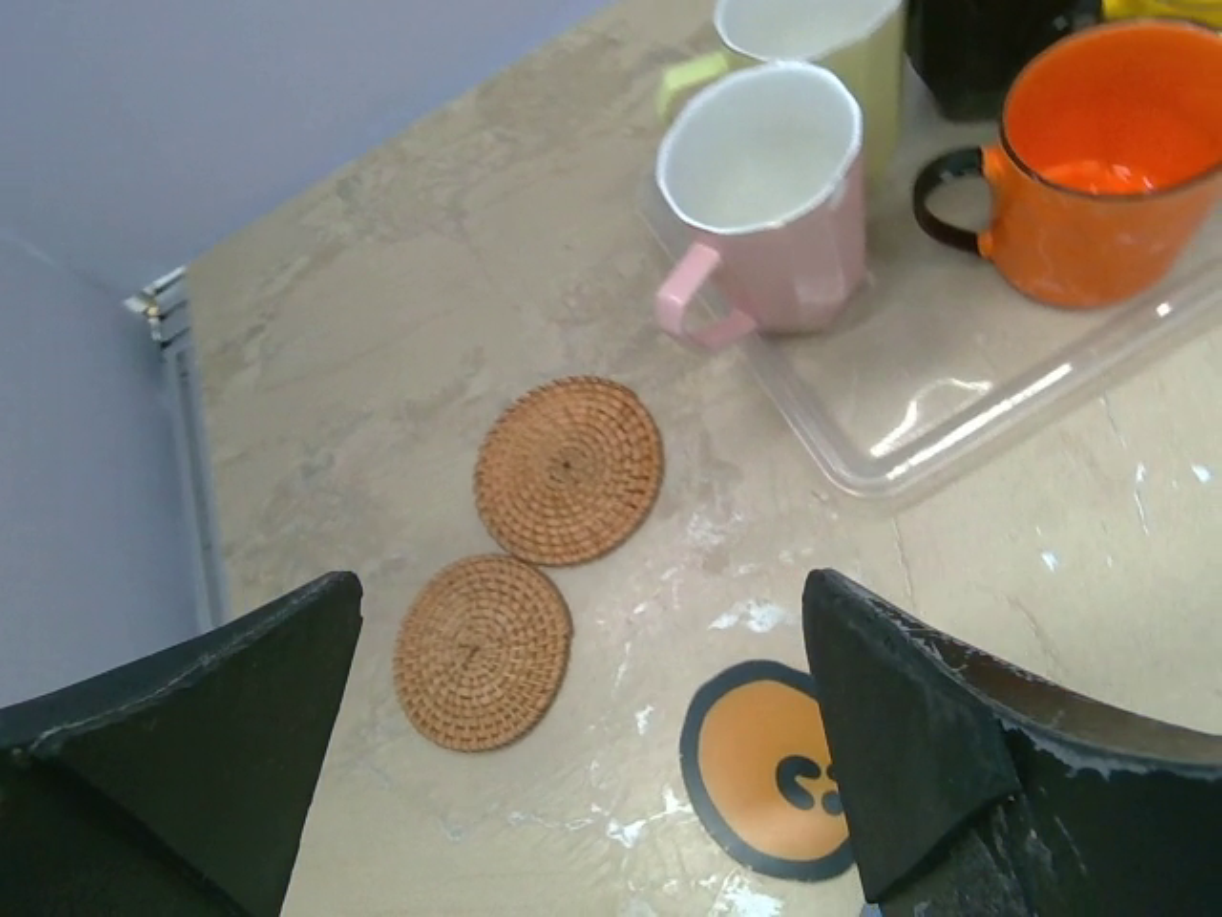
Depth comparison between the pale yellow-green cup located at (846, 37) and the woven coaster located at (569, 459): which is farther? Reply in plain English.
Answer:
Between the pale yellow-green cup located at (846, 37) and the woven coaster located at (569, 459), the one lying at greater depth is the woven coaster.
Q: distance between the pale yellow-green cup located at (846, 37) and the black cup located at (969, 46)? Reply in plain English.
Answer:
The segment joining the pale yellow-green cup located at (846, 37) and the black cup located at (969, 46) has a length of 7.6 cm.
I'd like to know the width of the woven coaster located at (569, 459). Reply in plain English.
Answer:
The width of the woven coaster located at (569, 459) is 10.8 cm.
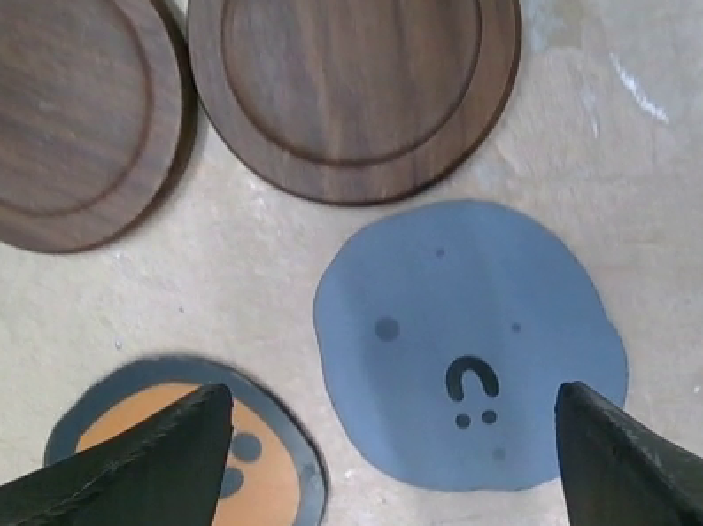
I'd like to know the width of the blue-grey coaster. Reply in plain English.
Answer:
The width of the blue-grey coaster is 8.1 cm.
